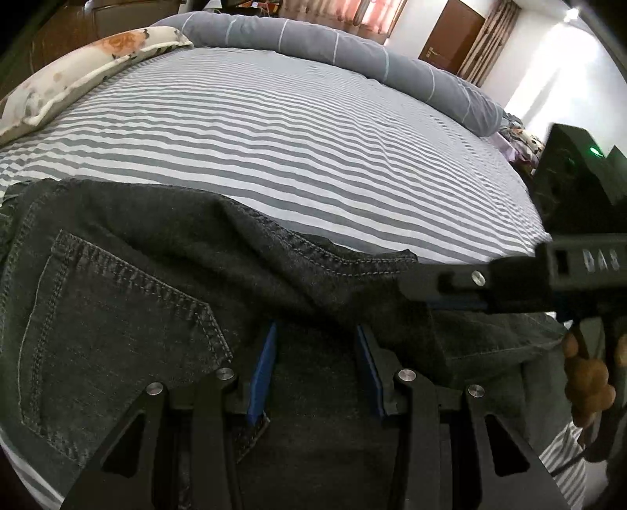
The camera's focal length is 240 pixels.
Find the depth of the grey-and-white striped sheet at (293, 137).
8.8 inches

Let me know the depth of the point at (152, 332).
3.8 inches

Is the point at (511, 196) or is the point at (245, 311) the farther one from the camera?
the point at (511, 196)

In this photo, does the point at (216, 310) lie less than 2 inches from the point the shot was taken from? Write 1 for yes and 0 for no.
0

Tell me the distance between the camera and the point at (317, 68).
19.6 inches

